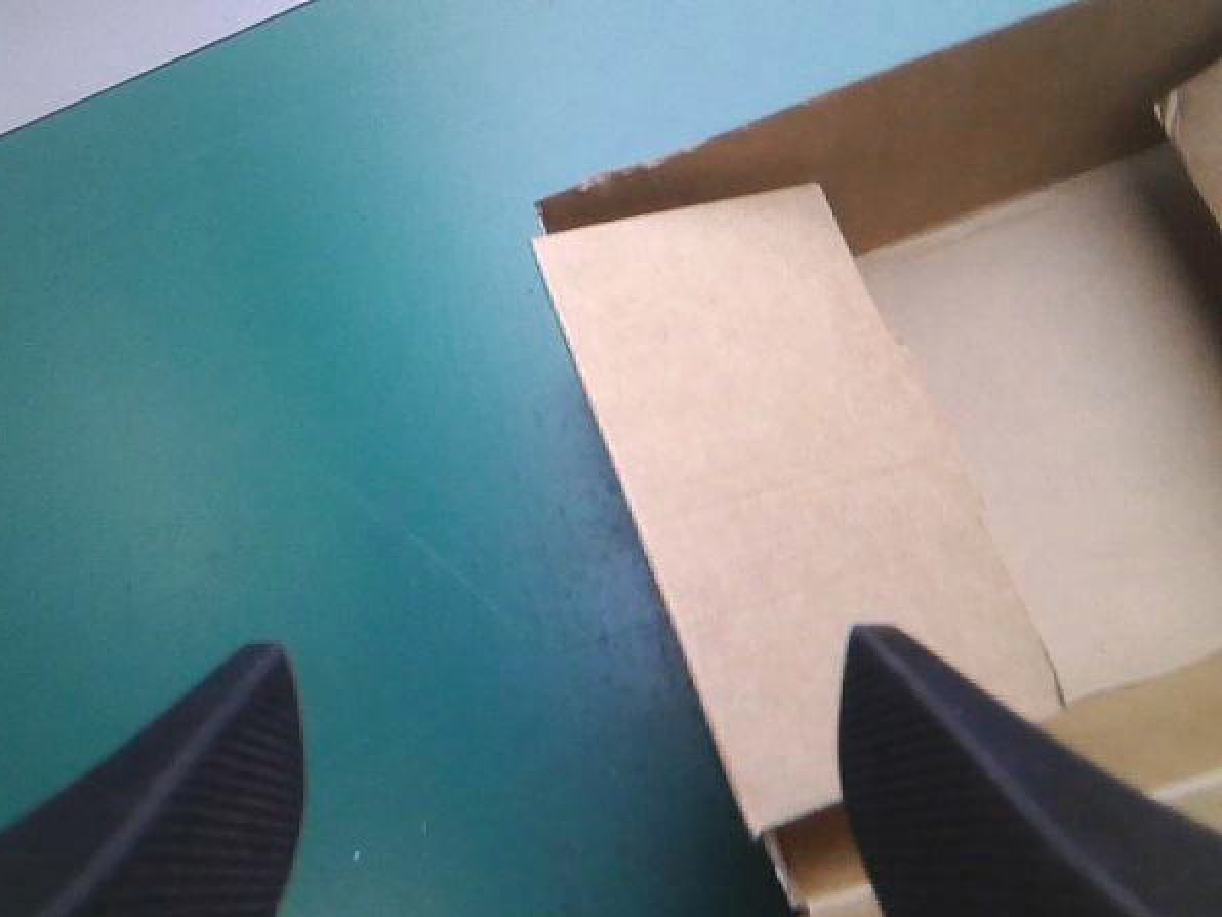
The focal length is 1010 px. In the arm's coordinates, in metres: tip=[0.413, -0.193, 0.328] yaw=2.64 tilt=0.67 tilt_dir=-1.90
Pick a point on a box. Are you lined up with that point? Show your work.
Box: pixel (979, 452)
Where the gripper would land if lowered vertically: (663, 734)
Gap right in the picture ≈ 0.114 m
Gap up in the picture ≈ 0.091 m
Picture right, in the arm's axes = (cos(yaw), sin(yaw)) = (cos(2.64), sin(2.64)) = (-0.877, 0.481)
Picture up, in the arm's axes = (-sin(yaw), cos(yaw)) = (-0.481, -0.877)
Move = gap right * picture right + gap up * picture up = 0.114 * (-0.877, 0.481) + 0.091 * (-0.481, -0.877) = (-0.144, -0.025) m
Goal = tip + move = (0.413, -0.193) + (-0.144, -0.025) = (0.269, -0.218) m
Distance to move = sqrt((-0.144)^2 + (-0.025)^2) = 0.146 m
Lined up (within 0.02 m)? 0.146 >= 0.02, so no
